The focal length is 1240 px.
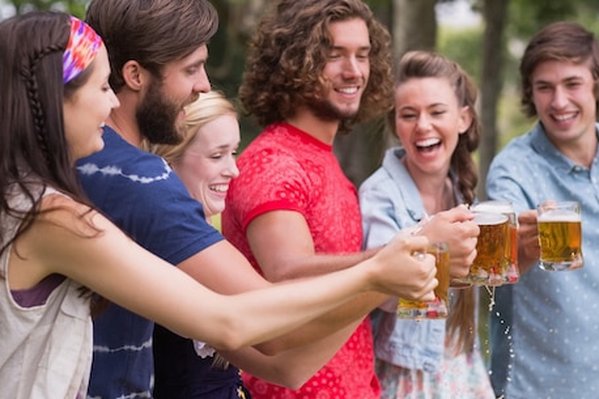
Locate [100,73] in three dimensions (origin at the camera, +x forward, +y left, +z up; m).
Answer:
(2.63, 0.42, 0.26)

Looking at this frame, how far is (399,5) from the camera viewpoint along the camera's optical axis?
355 inches

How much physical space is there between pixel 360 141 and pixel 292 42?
26.7 feet

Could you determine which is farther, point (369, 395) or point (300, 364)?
point (369, 395)

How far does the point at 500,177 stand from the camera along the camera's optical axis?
167 inches

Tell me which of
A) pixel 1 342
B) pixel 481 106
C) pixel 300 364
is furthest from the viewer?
pixel 481 106

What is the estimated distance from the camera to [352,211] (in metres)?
3.67

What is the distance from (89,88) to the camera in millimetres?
2610

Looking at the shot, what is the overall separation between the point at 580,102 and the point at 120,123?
1.90m

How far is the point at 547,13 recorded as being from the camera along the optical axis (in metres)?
13.5

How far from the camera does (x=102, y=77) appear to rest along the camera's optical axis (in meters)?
2.64

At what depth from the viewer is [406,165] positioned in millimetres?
4010

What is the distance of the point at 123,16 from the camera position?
117 inches

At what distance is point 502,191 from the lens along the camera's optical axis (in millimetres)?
4166

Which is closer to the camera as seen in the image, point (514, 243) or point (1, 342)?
point (1, 342)

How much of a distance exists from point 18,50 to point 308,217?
3.87ft

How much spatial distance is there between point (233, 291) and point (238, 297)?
12 cm

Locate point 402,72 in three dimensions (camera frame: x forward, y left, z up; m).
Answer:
(4.08, -0.34, 0.42)

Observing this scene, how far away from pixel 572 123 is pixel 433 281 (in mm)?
1757

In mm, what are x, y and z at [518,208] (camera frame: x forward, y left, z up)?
(4090, -725, -30)

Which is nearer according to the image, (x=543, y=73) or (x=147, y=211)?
(x=147, y=211)

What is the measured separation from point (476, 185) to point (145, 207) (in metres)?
1.66

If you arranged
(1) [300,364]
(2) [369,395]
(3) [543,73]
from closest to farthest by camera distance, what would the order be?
(1) [300,364] → (2) [369,395] → (3) [543,73]
